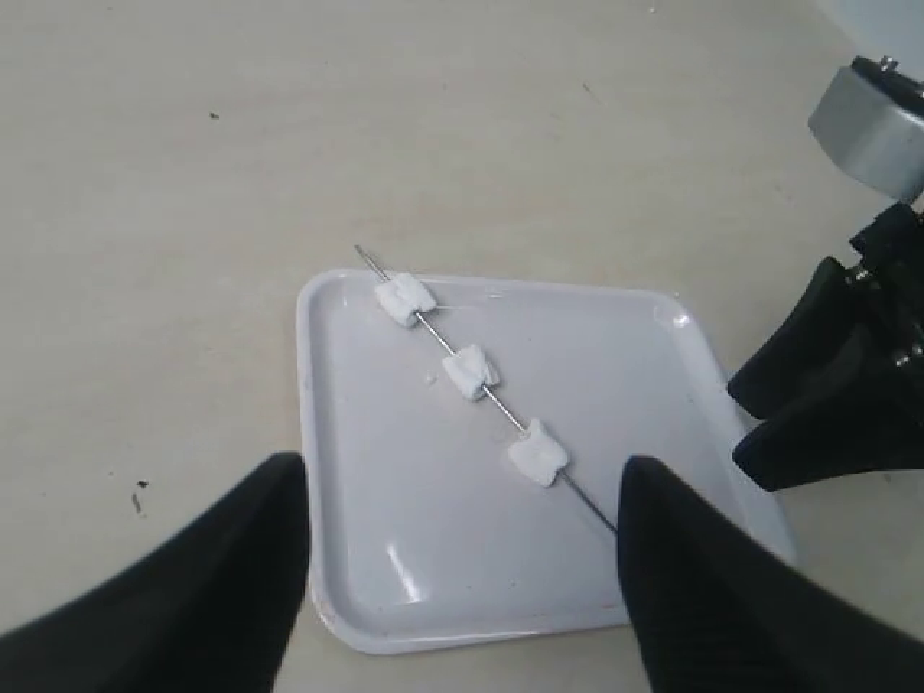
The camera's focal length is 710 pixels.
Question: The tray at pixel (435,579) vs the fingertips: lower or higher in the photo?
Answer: In the photo, the tray at pixel (435,579) appears lower than the fingertips.

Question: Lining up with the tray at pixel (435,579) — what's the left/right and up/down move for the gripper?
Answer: Move 1.3 cm to the left and 15.1 cm down.

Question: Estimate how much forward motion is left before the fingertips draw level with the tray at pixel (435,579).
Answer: Approx. 15.6 cm.

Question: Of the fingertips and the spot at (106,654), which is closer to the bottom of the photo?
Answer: The spot at (106,654) is nearer the bottom of the photo than the fingertips.

